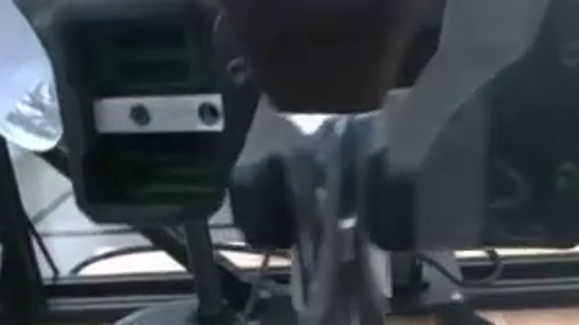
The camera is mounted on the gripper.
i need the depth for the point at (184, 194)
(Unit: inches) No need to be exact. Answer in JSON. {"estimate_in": 7}
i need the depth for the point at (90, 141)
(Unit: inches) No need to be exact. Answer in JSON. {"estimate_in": 7}
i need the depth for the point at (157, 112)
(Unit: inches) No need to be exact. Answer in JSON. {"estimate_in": 7}
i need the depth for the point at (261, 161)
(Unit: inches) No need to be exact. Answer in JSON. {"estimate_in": 3}
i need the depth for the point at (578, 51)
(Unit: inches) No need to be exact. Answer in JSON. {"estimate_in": 5}
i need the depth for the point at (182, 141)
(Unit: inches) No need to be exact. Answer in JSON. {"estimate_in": 7}
